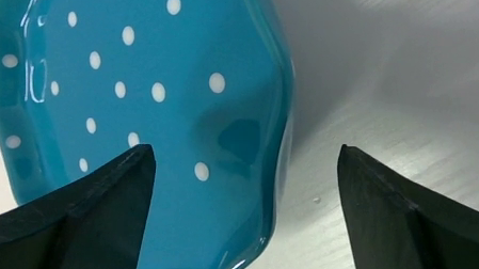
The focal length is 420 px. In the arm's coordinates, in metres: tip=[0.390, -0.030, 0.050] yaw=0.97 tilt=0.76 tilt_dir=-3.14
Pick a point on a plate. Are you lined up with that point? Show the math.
Plate: at (134, 32)
Going straight down, the gripper lands at: (296, 118)
Offset right in the picture ≈ -0.068 m
Offset up in the picture ≈ 0.038 m
Picture right, in the arm's axes = (cos(yaw), sin(yaw)) = (cos(0.97), sin(0.97)) = (0.565, 0.825)
Picture up, in the arm's axes = (-sin(yaw), cos(yaw)) = (-0.825, 0.565)
Move = offset right · picture right + offset up · picture up = -0.068 · (0.565, 0.825) + 0.038 · (-0.825, 0.565) = (-0.070, -0.035) m
Target = tip + move = (0.390, -0.030) + (-0.070, -0.035) = (0.320, -0.065) m
Distance to move = √((-0.070)² + (-0.035)²) = 0.078 m
Lined up (within 0.02 m)? 0.078 ≥ 0.02, so no
